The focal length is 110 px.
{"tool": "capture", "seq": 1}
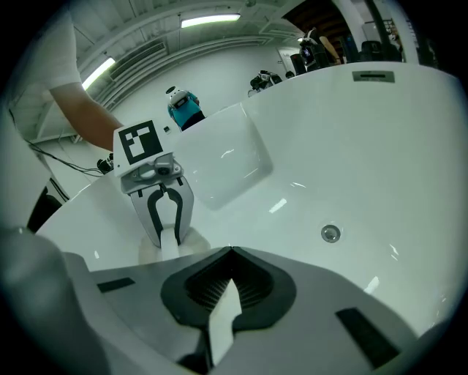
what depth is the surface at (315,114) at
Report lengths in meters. 0.255 metres
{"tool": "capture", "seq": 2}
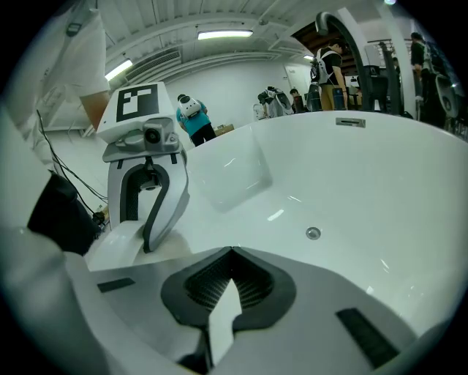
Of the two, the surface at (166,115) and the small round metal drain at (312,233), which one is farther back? The small round metal drain at (312,233)
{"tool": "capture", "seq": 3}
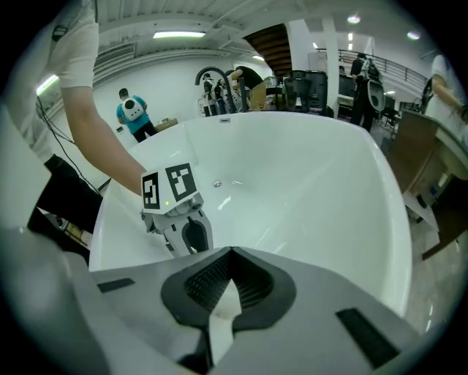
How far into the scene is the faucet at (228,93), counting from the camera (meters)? 0.520 metres
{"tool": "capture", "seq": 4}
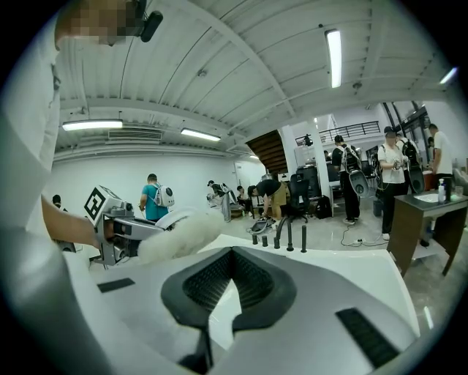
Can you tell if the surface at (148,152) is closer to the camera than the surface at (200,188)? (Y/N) Y
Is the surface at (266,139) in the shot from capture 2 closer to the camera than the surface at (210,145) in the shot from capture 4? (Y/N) Y
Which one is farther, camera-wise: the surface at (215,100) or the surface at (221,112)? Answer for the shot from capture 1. The surface at (215,100)
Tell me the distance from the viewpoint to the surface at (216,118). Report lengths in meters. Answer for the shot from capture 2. 2.774 metres
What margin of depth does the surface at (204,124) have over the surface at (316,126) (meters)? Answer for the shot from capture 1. 0.352 metres
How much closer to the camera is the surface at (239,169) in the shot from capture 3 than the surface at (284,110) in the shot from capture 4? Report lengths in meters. 1.678 metres
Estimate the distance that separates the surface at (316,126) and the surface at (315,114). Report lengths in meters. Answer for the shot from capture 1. 0.039 metres
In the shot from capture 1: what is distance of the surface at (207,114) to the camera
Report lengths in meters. 2.541 metres
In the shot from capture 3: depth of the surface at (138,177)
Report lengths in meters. 0.191 metres
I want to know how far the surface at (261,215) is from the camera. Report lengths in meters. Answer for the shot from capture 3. 0.604 metres
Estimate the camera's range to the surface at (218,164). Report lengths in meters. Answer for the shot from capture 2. 0.841 metres
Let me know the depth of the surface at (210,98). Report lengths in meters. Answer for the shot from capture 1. 2.391 metres
